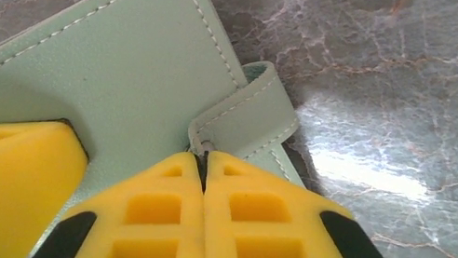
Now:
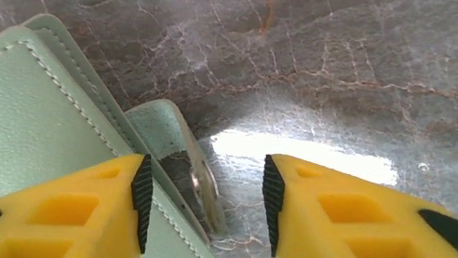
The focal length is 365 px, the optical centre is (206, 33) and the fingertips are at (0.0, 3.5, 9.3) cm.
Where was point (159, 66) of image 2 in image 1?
[269, 40]
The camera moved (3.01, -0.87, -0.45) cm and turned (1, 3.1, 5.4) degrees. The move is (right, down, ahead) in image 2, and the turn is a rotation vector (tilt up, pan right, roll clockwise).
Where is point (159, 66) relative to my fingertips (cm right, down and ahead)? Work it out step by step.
Match in image 1: (269, 40)
Lens distortion: small
Corrected for the turn = (269, 40) rotated by (-1, -3.1, -5.4) degrees = (250, 41)
Disparity in x = 250 - 159 = 91 px
Pixels from centre = 250 - 206 = 44 px
Depth = (focal length * move right - pixels from centre * move ahead) / disparity = (365 * 3.01 - 44 * (-0.45)) / 91 = (1098.65 - (-19.8)) / 91 = 1118.45 / 91 = 12.3 cm
Right of the camera = (x - centre x) * depth / focal length = (159 - 206) * 12.3 / 365 = -1.6 cm
Down from the camera = (y - centre y) * depth / focal length = (66 - 33) * 12.3 / 365 = 1.1 cm
Offset = (right, down, depth) - fingertips = (-1.6, 1.1, 12.3) - (0.0, 3.5, 9.3) = (-1.6, -2.4, 3.0) cm
Is that point where the fingertips would close? no
